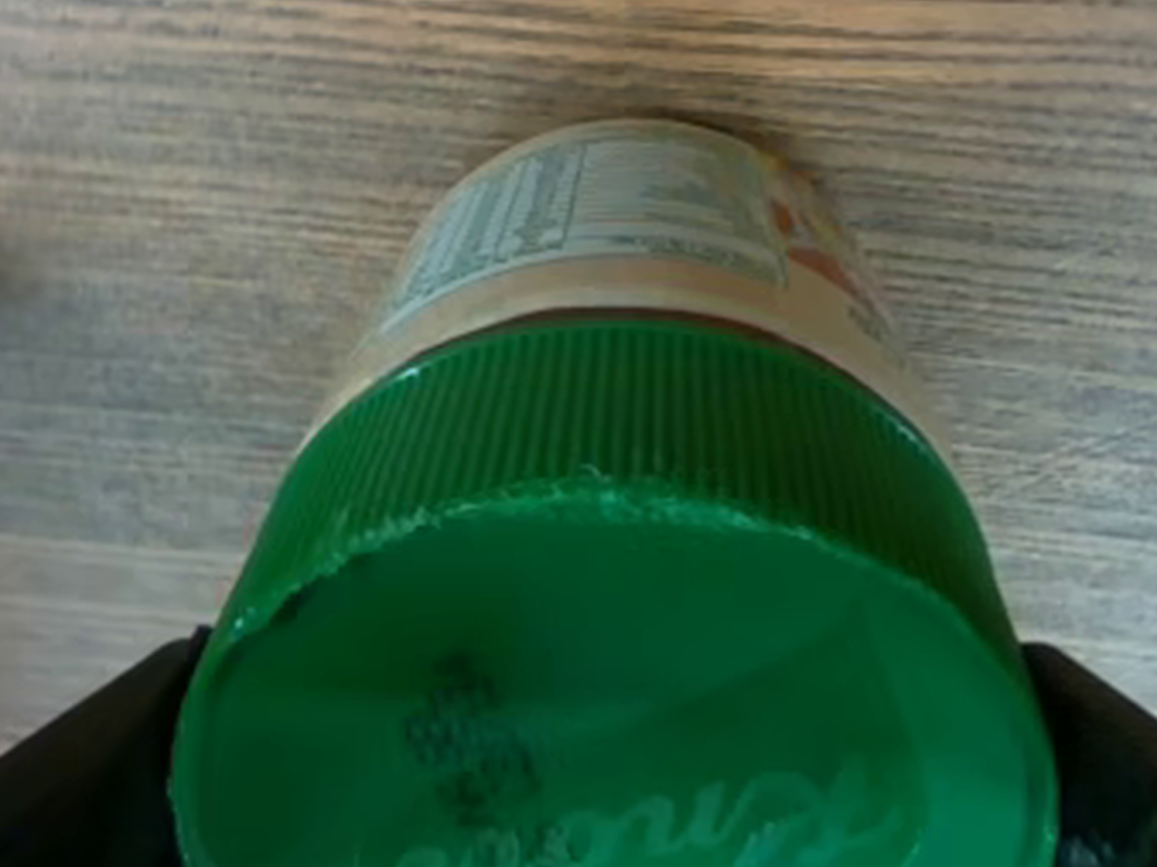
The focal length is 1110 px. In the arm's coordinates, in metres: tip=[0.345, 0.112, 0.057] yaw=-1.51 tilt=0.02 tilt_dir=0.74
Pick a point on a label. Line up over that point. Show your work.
Label: at (636, 213)
Where the gripper would land: (611, 698)
Error right in the picture ≈ 0.002 m
Error up in the picture ≈ 0.034 m
Picture right, in the arm's axes = (cos(yaw), sin(yaw)) = (cos(-1.51), sin(-1.51)) = (0.061, -0.998)
Picture up, in the arm's axes = (-sin(yaw), cos(yaw)) = (0.998, 0.061)
Move = error right × picture right + error up × picture up = 0.002 × (0.061, -0.998) + 0.034 × (0.998, 0.061) = (0.034, 0.000) m
New position = tip + move = (0.345, 0.112) + (0.034, 0.000) = (0.379, 0.112) m
Length of the move = √(0.034² + 0.000²) = 0.034 m
Lined up to begin with (within 0.02 m)? 0.034 ≥ 0.02, so no
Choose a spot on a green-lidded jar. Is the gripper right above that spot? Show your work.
Green-lidded jar: at (612, 674)
Where the gripper would land: (611, 698)
Error right in the picture ≈ 0.001 m
Error up in the picture ≈ 0.018 m
Picture right, in the arm's axes = (cos(yaw), sin(yaw)) = (cos(-1.51), sin(-1.51)) = (0.061, -0.998)
Picture up, in the arm's axes = (-sin(yaw), cos(yaw)) = (0.998, 0.061)
Move = error right × picture right + error up × picture up = 0.001 × (0.061, -0.998) + 0.018 × (0.998, 0.061) = (0.018, 0.000) m
New position = tip + move = (0.345, 0.112) + (0.018, 0.000) = (0.363, 0.112) m
Length of the move = √(0.018² + 0.000²) = 0.018 m
Lined up (within 0.02 m)? 0.018 < 0.02, so yes
